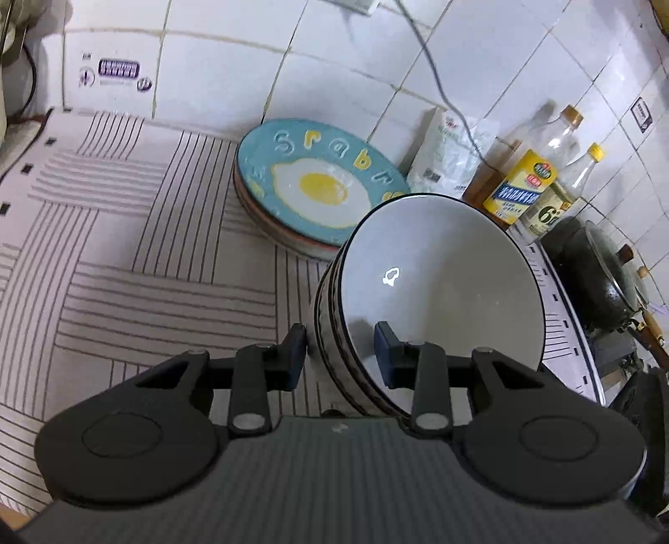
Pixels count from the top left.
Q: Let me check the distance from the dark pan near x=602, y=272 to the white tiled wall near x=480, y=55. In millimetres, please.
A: Roughly 475 millimetres.
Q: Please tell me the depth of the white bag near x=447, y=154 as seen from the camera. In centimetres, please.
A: The depth is 39.2 centimetres.
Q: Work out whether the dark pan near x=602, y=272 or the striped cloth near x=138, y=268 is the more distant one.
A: That would be the dark pan.
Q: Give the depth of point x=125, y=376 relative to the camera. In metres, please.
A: 0.172 metres or so.
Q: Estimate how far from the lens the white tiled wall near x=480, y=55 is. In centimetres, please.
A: 31.5 centimetres, roughly.
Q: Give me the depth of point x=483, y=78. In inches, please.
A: About 13.5 inches from the camera.
